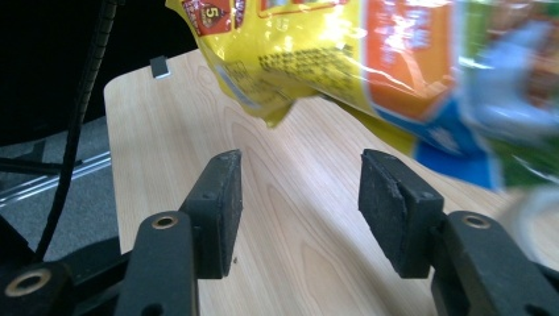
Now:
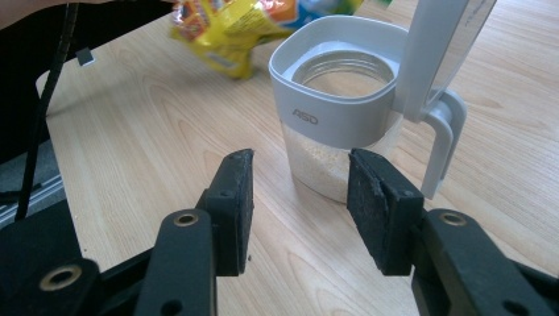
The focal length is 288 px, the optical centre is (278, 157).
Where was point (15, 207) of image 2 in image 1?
[55, 179]
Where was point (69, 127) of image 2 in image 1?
[133, 158]
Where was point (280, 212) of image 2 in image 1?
out of view
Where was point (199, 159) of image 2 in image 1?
[294, 255]
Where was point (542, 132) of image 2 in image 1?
out of view
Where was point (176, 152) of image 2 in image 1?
[262, 233]
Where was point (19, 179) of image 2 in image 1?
[63, 152]
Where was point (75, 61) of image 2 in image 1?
[148, 70]
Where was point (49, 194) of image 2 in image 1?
[88, 172]
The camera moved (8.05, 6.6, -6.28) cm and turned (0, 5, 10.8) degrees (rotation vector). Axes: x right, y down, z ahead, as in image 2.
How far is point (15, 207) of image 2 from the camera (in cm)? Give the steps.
Match in image 1: (55, 179)
Lens distortion: small
With the camera's turn undone = (55, 179) rotated by (0, -5, -10.8) degrees = (21, 228)
Shift in y = 228 - 207 = 21 px
Pixels from centre = 228 - 157 = 71 px
Depth = (focal length * move down - pixels from centre * move ahead) / shift = (288 * 6.6 - 71 * (-6.28)) / 21 = (1900.8 - (-445.88)) / 21 = 2346.68 / 21 = 111.7 cm
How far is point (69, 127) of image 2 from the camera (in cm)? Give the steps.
Match in image 1: (133, 158)
Lens distortion: small
With the camera's turn undone = (133, 158) rotated by (0, -5, -10.8) degrees = (103, 189)
Shift in y = 189 - 127 = 62 px
Pixels from centre = 189 - 157 = 32 px
Depth = (focal length * move down - pixels from centre * move ahead) / shift = (288 * 6.6 - 32 * (-6.28)) / 62 = (1900.8 - (-200.96)) / 62 = 2101.76 / 62 = 33.9 cm
